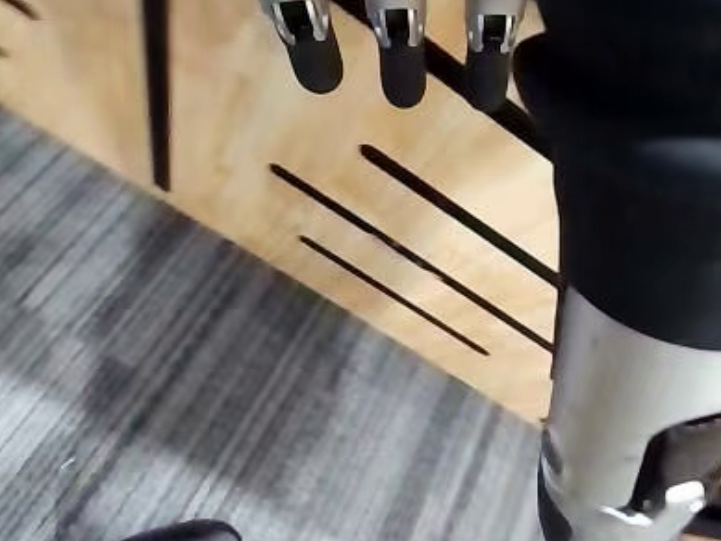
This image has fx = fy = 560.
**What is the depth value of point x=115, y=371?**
65.7 cm

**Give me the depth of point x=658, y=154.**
5.6 cm

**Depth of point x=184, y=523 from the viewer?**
63.6 cm

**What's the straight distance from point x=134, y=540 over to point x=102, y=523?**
3.4 cm

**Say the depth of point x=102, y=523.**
61.3 cm

